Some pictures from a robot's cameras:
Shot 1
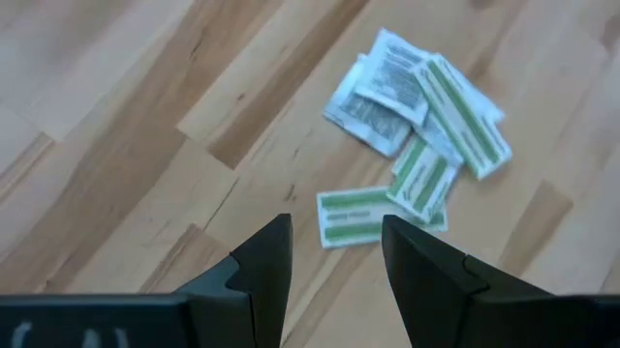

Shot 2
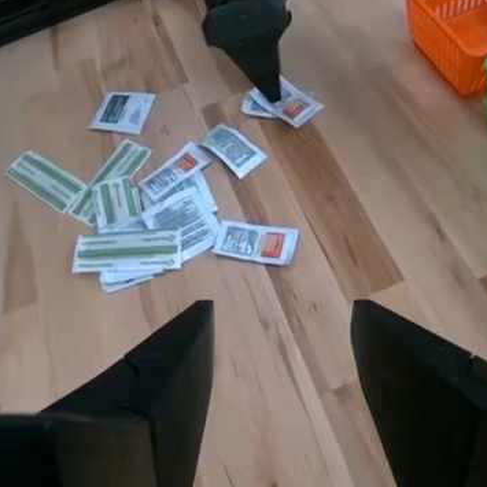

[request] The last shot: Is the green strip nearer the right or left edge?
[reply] left
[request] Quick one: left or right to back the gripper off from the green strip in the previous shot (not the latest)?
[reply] left
